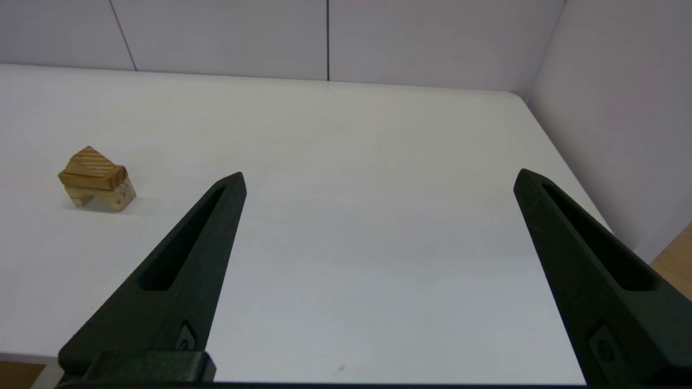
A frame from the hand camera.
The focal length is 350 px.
Depth-wise, how much farther is the spot at (472, 67) than the spot at (364, 360)? -> 0.377 meters
Estimate how far from the lens the arched block @ (111, 198) is. -> 0.419 meters
What's the distance from my viewpoint to the spot at (30, 356)? -> 0.297 meters
Check whether the distance from the camera to the spot at (352, 59) is below 0.4 meters. Yes or no? -> no
What's the camera's distance to the spot at (640, 66)? -> 0.433 meters
Estimate, in the real 3D scene, the distance from the spot at (646, 128) to the arched block @ (111, 198). -> 0.652 meters
